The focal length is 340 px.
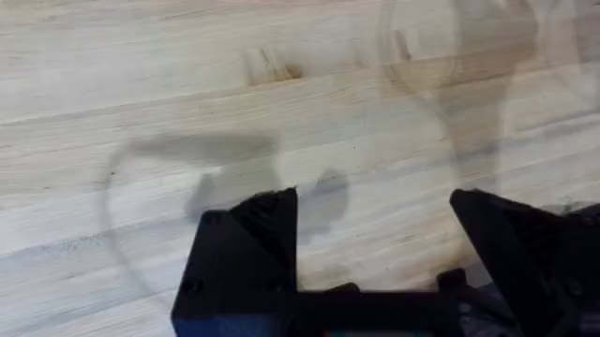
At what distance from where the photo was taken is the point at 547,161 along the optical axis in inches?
22.06

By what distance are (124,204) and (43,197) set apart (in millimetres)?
82

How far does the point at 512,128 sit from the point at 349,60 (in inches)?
11.47

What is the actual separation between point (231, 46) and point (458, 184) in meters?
0.38

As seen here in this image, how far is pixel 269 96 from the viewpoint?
440mm

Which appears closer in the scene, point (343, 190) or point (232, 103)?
point (232, 103)

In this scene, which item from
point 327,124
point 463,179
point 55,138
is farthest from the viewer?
point 463,179

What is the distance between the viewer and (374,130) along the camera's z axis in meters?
0.48

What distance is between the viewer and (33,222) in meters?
0.38

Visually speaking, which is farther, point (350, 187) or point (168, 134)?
point (350, 187)

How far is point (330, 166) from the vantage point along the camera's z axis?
46.4cm

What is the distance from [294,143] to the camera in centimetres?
45.0

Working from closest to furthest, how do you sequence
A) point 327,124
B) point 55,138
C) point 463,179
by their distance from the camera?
point 55,138 → point 327,124 → point 463,179

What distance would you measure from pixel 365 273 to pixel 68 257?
14.57 inches

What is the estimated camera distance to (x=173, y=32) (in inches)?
16.07

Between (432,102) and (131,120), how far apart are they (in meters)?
0.41

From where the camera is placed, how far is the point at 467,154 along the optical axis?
52.0 cm

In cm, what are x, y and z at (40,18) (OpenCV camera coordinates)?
(-28.0, -16.8, 37.3)

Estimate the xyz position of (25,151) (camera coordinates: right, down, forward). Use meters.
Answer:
(-0.297, -0.023, 0.373)

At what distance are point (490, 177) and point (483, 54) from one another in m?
0.19

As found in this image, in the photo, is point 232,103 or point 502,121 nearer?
point 232,103

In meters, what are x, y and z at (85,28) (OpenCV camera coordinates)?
(-0.238, -0.162, 0.385)

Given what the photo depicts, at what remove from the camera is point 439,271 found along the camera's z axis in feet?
1.69
